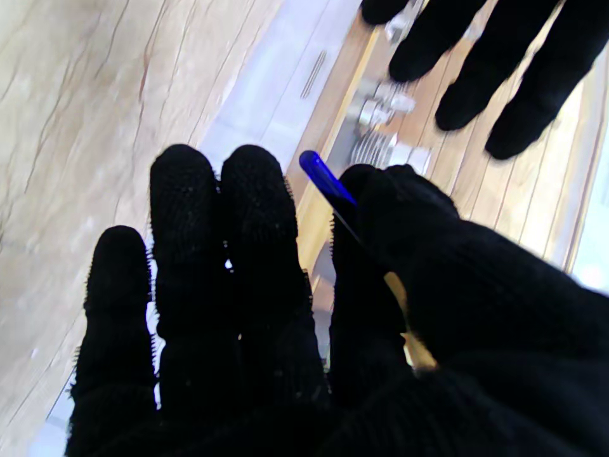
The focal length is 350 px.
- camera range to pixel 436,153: 44 centimeters
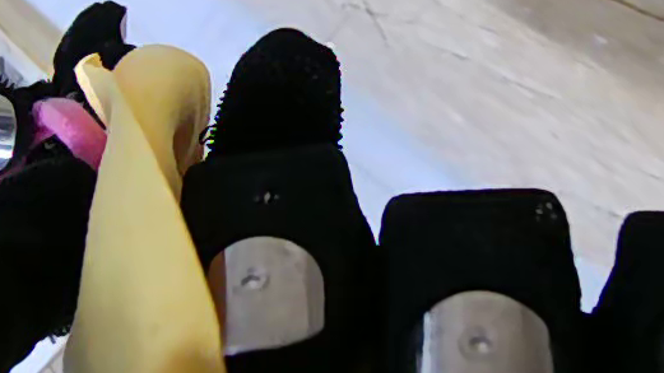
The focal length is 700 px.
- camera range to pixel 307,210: 8 centimeters
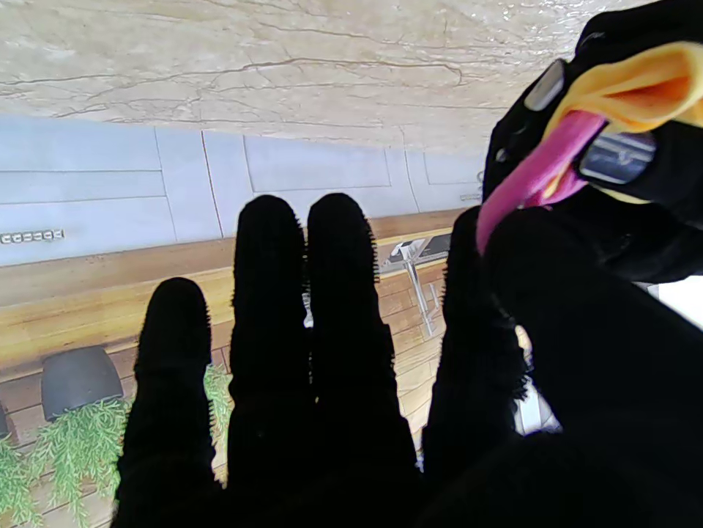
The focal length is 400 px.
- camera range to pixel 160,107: 34 centimeters
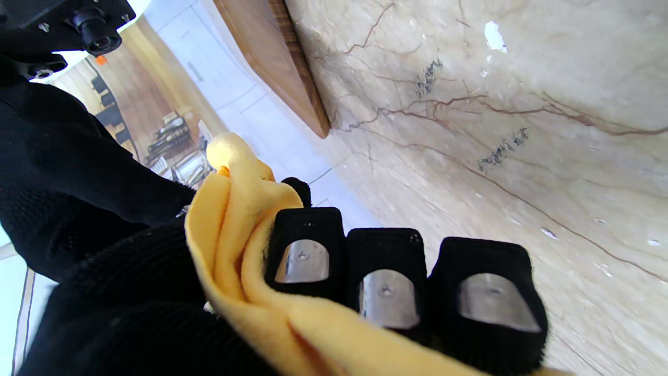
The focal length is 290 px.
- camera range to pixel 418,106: 18 centimeters
